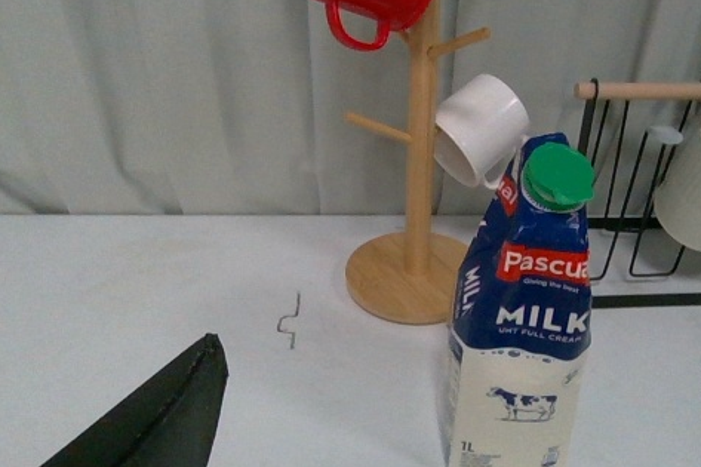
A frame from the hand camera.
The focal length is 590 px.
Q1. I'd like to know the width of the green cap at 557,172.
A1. Somewhere near 3.1 cm.

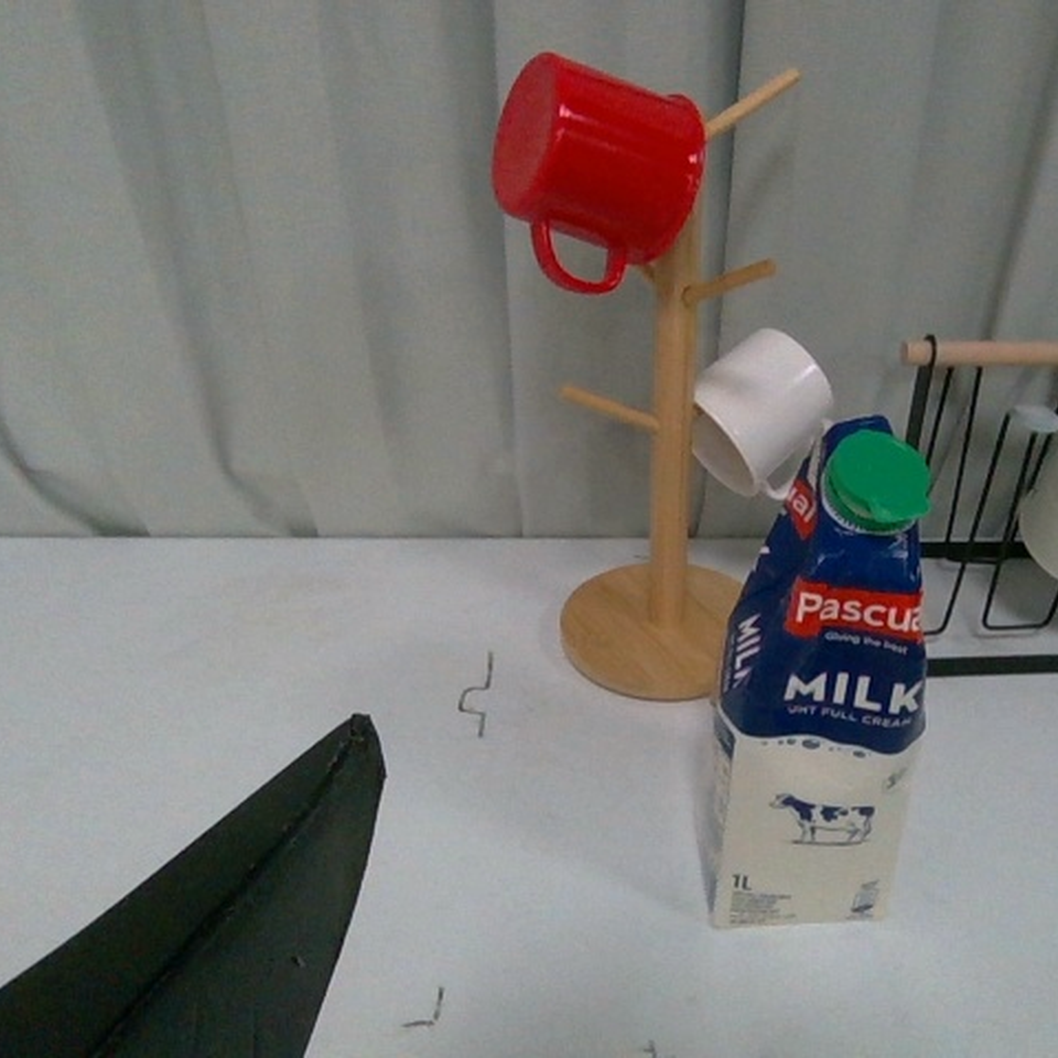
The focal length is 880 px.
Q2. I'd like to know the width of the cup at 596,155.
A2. Somewhere near 9.1 cm.

